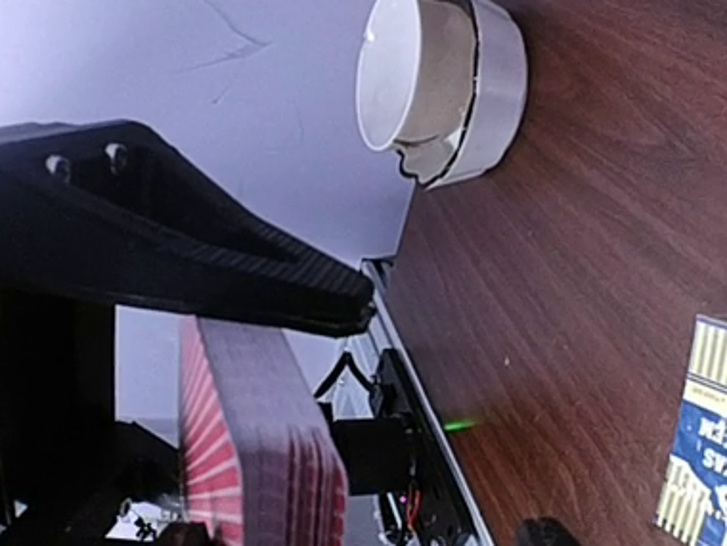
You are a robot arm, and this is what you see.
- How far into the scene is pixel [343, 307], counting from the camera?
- 11.5 cm
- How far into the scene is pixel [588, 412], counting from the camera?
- 32.2 cm
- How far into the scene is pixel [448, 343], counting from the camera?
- 48.3 cm
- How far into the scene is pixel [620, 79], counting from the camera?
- 30.0 cm
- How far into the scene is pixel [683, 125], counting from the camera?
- 26.0 cm
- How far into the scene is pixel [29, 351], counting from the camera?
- 13.7 cm
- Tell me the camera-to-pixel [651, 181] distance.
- 28.2 cm
